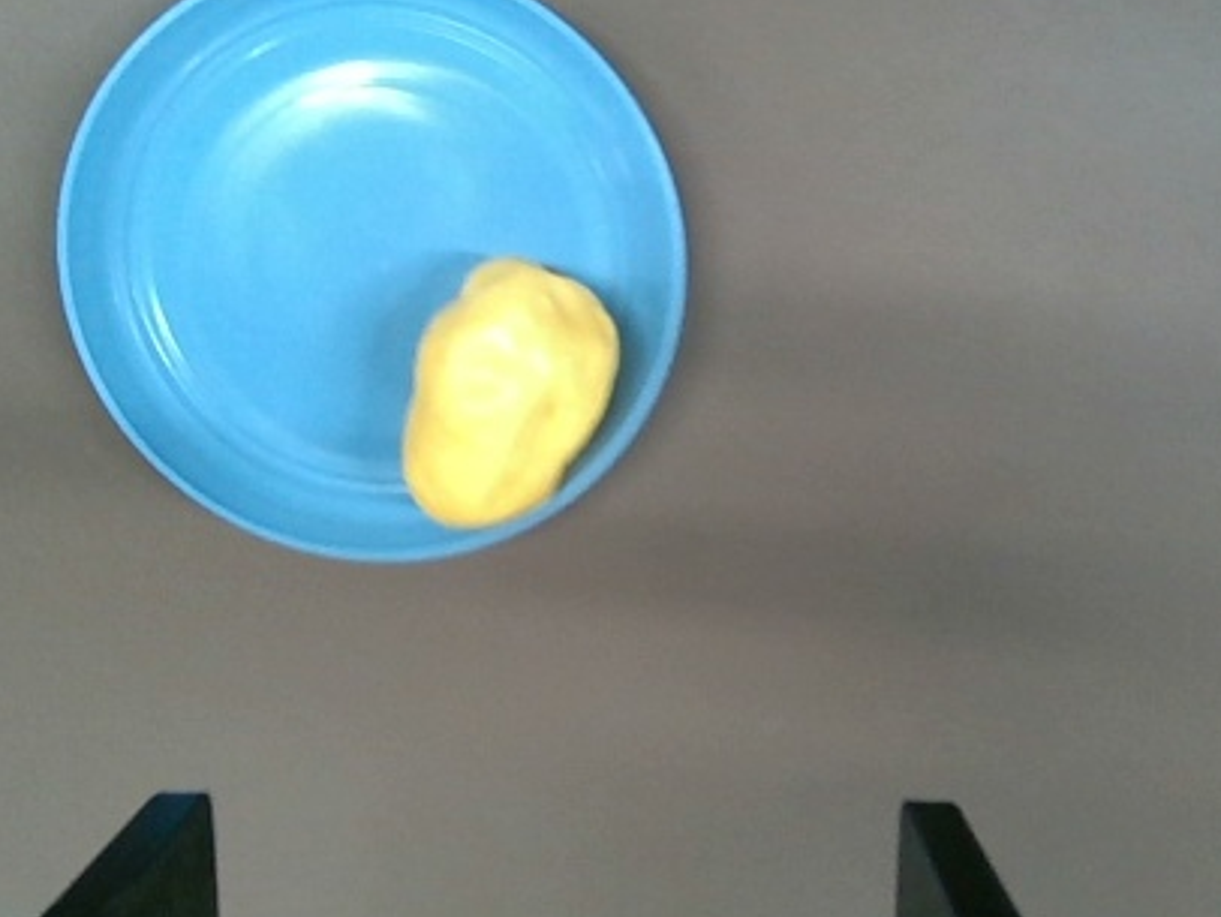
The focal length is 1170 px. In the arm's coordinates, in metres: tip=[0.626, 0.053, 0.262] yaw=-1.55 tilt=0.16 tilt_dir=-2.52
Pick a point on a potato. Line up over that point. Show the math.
Potato: pixel (512, 386)
Spot straight below the gripper: (544, 432)
Offset right in the picture ≈ -0.010 m
Offset up in the picture ≈ 0.016 m
Picture right, in the arm's axes = (cos(yaw), sin(yaw)) = (cos(-1.55), sin(-1.55)) = (0.021, -1.000)
Picture up, in the arm's axes = (-sin(yaw), cos(yaw)) = (1.000, 0.021)
Move = offset right × picture right + offset up × picture up = -0.010 × (0.021, -1.000) + 0.016 × (1.000, 0.021) = (0.016, 0.010) m
Target = tip + move = (0.626, 0.053) + (0.016, 0.010) = (0.642, 0.063) m
Length of the move = √(0.016² + 0.010²) = 0.019 m
Lined up before moving (within 0.02 m)? 0.019 < 0.02, so yes
